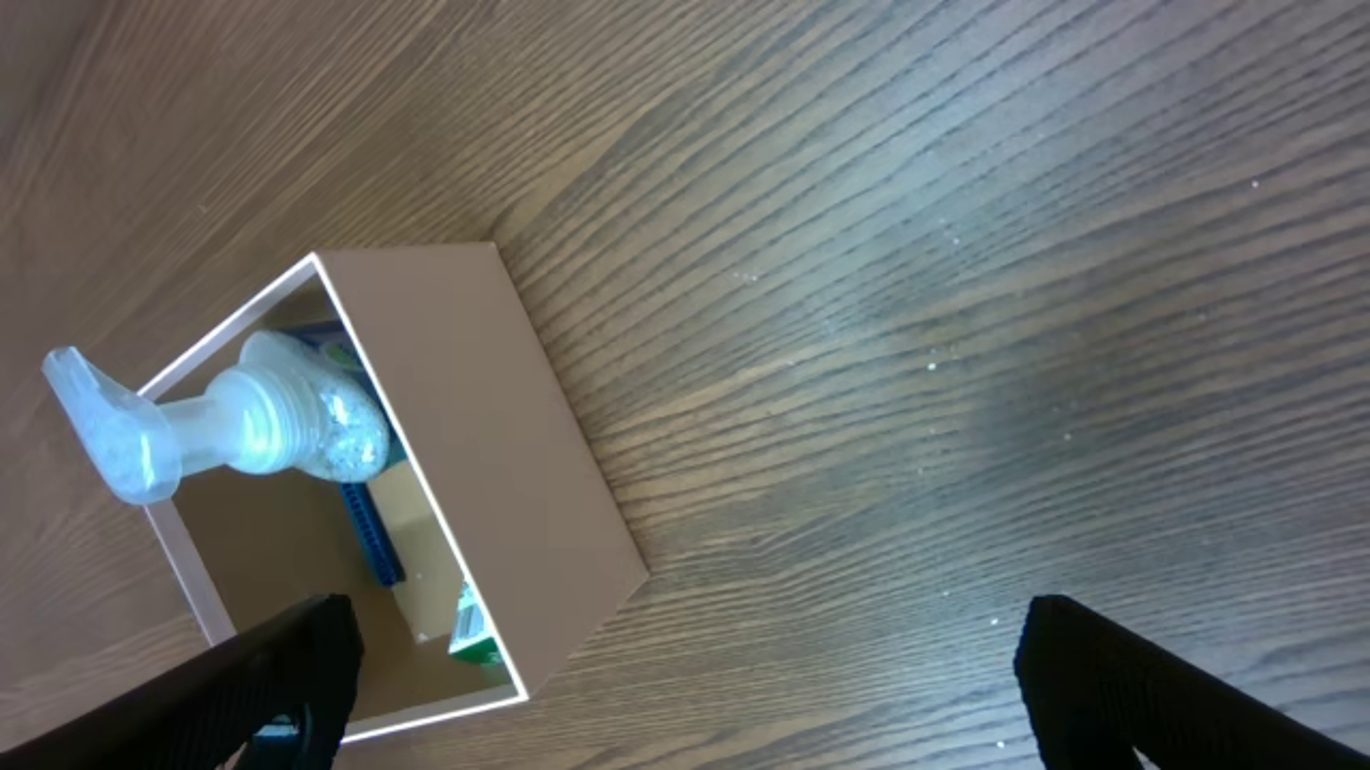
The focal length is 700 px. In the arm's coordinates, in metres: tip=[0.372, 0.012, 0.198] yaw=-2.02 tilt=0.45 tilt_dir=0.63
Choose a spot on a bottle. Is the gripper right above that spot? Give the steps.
Bottle: pixel (283, 416)
Going straight down, the gripper lands at: (881, 364)
Gap right in the image ≈ -0.197 m
Gap up in the image ≈ -0.014 m
Image right, in the arm's axes = (cos(yaw), sin(yaw)) = (cos(-2.02), sin(-2.02)) = (-0.434, -0.901)
Image up, in the arm's axes = (-sin(yaw), cos(yaw)) = (0.901, -0.434)
Move = gap right × image right + gap up × image up = -0.197 × (-0.434, -0.901) + (-0.014) × (0.901, -0.434) = (0.073, 0.184) m
New position = tip + move = (0.372, 0.012) + (0.073, 0.184) = (0.445, 0.196) m
Distance to move = √(0.073² + 0.184²) = 0.198 m
Lined up (within 0.02 m)? 0.198 ≥ 0.02, so no
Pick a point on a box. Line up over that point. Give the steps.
Box: pixel (253, 531)
Going straight down, the gripper lands at: (881, 364)
Gap right in the image ≈ -0.319 m
Gap up in the image ≈ -0.109 m
Image right, in the arm's axes = (cos(yaw), sin(yaw)) = (cos(-2.02), sin(-2.02)) = (-0.434, -0.901)
Image up, in the arm's axes = (-sin(yaw), cos(yaw)) = (0.901, -0.434)
Move = gap right × image right + gap up × image up = -0.319 × (-0.434, -0.901) + (-0.109) × (0.901, -0.434) = (0.040, 0.335) m
New position = tip + move = (0.372, 0.012) + (0.040, 0.335) = (0.412, 0.347) m
Distance to move = √(0.040² + 0.335²) = 0.337 m
Lined up before moving (within 0.02 m)? 0.337 ≥ 0.02, so no
